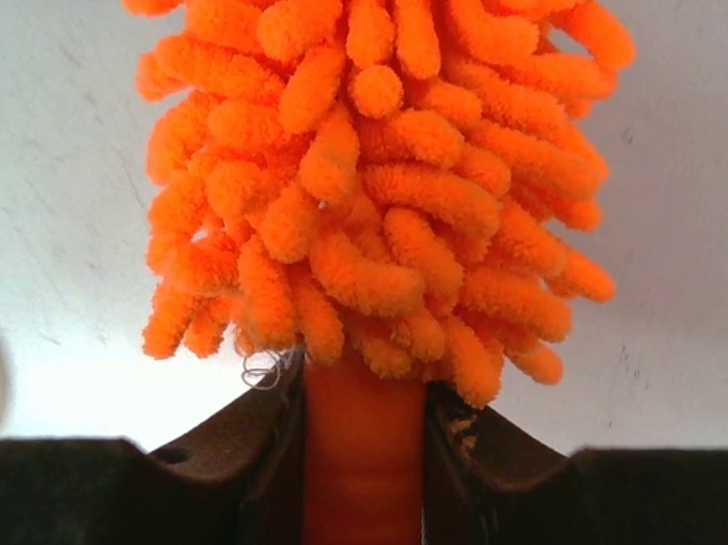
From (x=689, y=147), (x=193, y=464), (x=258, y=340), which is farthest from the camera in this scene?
(x=689, y=147)

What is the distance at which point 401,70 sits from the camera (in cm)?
9.3

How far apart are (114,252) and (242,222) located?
175 mm

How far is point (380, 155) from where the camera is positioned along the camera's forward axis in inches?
3.66

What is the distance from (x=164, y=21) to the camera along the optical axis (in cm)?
23.7

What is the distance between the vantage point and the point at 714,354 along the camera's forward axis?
9.51 inches

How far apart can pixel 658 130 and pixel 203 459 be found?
229 mm

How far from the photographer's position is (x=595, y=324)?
24.2 cm

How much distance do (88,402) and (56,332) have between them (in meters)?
0.033

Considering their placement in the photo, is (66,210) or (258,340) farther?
(66,210)

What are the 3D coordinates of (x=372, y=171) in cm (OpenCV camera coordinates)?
(0.1, -1.6, 9.4)

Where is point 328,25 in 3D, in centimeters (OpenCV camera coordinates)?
(-0.5, -3.8, 9.0)

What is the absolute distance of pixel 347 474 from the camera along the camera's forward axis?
0.342ft

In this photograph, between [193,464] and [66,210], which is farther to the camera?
[66,210]

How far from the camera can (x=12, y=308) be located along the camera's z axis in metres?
0.250

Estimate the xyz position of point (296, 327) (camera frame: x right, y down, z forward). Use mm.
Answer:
(-11, 9, 93)

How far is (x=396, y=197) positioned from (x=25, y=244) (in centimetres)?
21.5

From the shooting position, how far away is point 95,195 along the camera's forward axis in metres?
0.244

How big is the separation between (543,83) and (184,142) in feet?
0.203

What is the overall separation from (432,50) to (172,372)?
20.2 cm

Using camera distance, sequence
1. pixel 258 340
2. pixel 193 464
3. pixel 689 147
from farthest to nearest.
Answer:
1. pixel 689 147
2. pixel 258 340
3. pixel 193 464

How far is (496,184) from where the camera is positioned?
9.3 cm

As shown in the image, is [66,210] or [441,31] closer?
[441,31]
